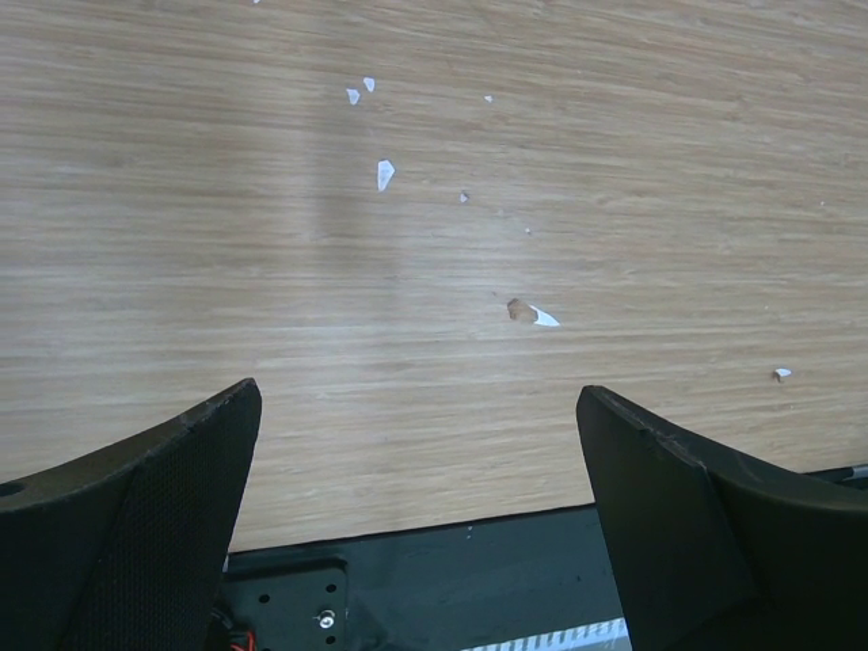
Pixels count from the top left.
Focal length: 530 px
Counting only the direction the gripper points, the small white scrap at <384, 168> is ahead of the jaw tips by 16.5 cm.
The small white scrap at <384, 168> is positioned to the gripper's left.
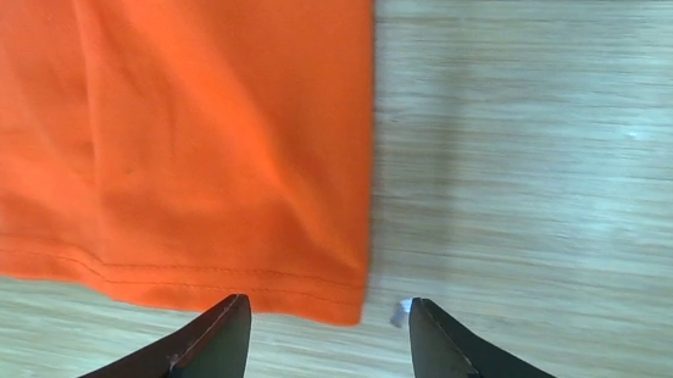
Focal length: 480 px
Counting only the direction the gripper points, the orange cloth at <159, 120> is ahead of the jaw tips by 6.0 cm.
The orange cloth is positioned to the gripper's left.
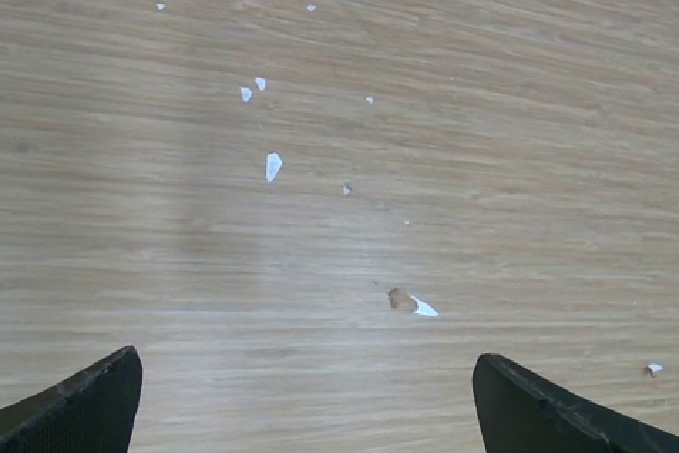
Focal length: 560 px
Counting only the direction the gripper points, the small white scrap at <274, 161> is ahead of the jaw tips by 17.9 cm.
The small white scrap at <274, 161> is positioned to the gripper's left.
